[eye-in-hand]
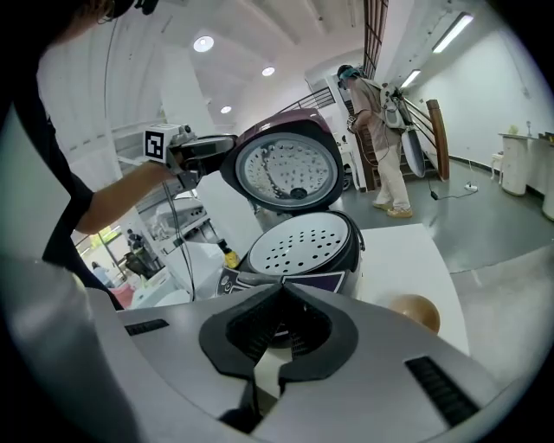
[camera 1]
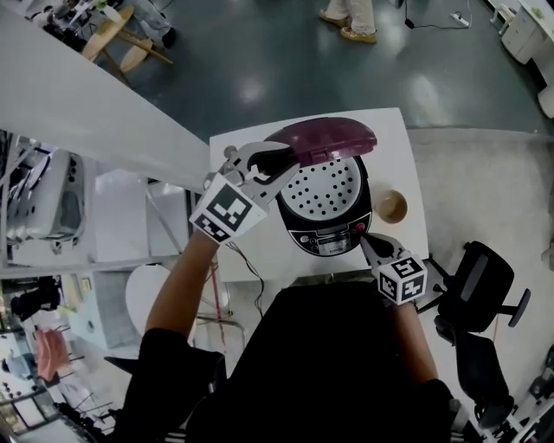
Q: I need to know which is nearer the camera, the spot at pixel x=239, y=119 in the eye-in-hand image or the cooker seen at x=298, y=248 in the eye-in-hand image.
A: cooker seen at x=298, y=248 in the eye-in-hand image
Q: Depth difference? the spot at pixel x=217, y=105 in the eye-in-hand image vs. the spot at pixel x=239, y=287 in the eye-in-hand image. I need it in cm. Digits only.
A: 464.5
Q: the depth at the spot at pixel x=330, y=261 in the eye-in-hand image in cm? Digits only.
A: 18.7
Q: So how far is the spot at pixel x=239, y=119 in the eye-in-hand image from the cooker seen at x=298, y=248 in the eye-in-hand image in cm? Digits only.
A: 869.4
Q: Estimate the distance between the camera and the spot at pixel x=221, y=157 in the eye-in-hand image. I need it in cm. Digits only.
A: 27.0
